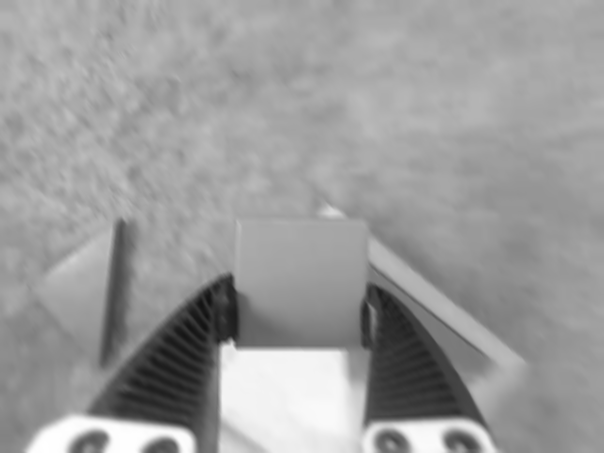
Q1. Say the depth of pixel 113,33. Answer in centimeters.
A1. Roughly 19.8 centimetres

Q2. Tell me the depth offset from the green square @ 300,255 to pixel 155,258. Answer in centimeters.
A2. Roughly 8.4 centimetres

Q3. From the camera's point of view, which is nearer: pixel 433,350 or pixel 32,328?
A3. Pixel 433,350

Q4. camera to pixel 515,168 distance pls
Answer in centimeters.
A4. Roughly 21.6 centimetres

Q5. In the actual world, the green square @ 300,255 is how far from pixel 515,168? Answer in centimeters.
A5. Roughly 14.8 centimetres

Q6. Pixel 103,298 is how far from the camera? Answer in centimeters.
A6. Roughly 19.4 centimetres

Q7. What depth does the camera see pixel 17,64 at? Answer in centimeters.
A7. Roughly 19.5 centimetres

